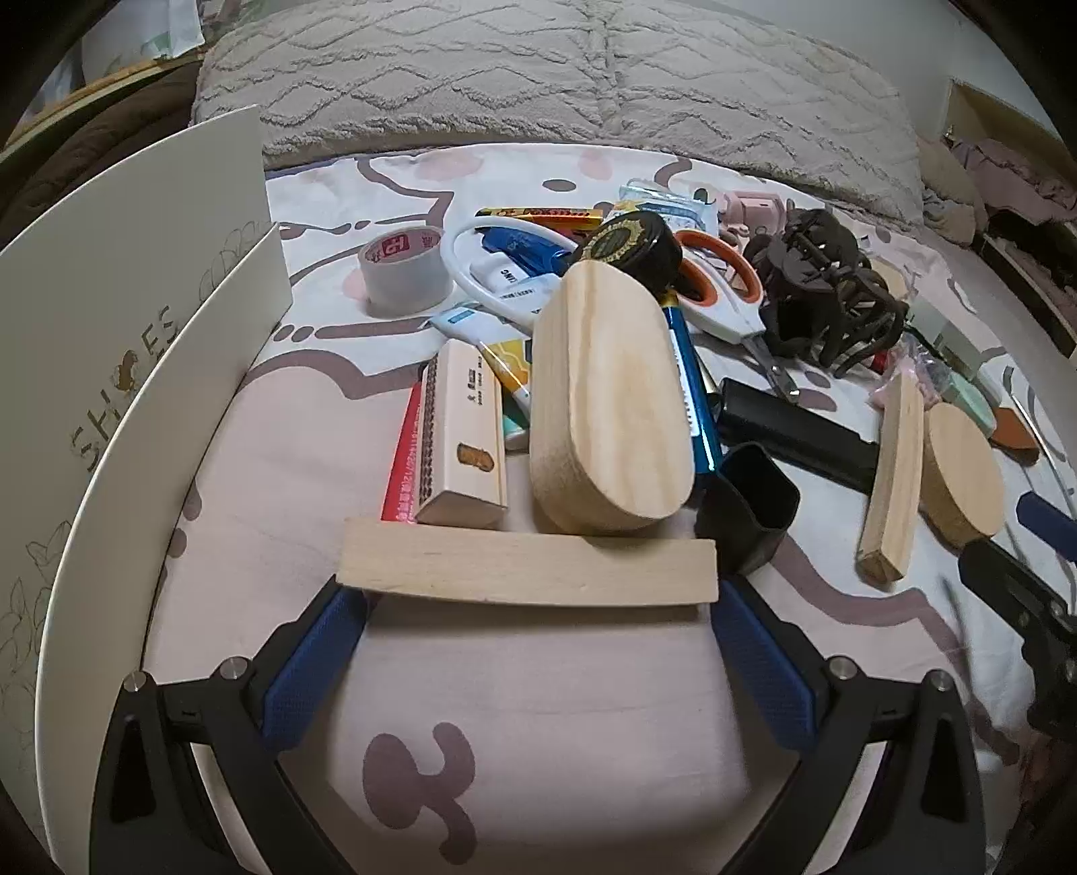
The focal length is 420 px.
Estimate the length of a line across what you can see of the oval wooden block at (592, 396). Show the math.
Physical span ≈ 4.3 cm
Opposite edges: (531, 402), (681, 388)
Apparent span = √((681 − 531)² + (402 − 388)²) = 151 px
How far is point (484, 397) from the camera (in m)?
0.12
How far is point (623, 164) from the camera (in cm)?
27.1
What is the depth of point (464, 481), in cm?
9.9
